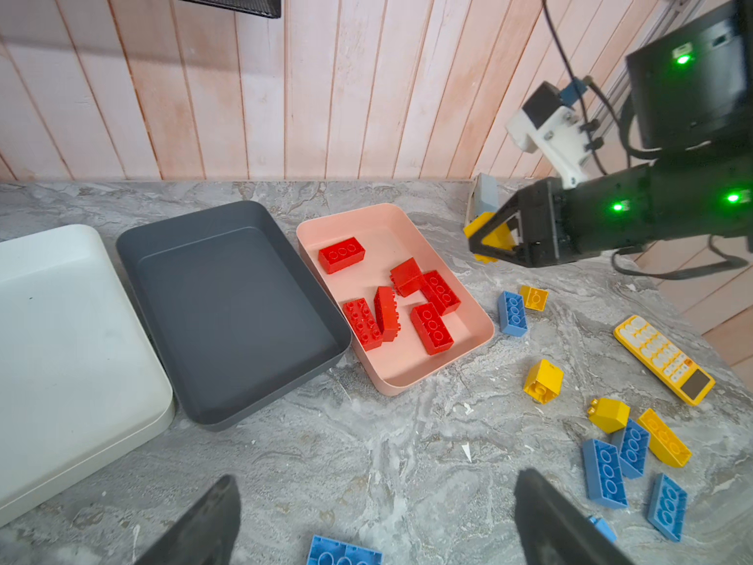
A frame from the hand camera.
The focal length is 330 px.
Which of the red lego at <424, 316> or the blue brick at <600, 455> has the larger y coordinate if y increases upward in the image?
the red lego
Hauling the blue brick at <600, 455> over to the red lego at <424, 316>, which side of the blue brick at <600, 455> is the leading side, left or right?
left
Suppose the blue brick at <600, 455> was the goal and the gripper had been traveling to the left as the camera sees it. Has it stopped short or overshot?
overshot
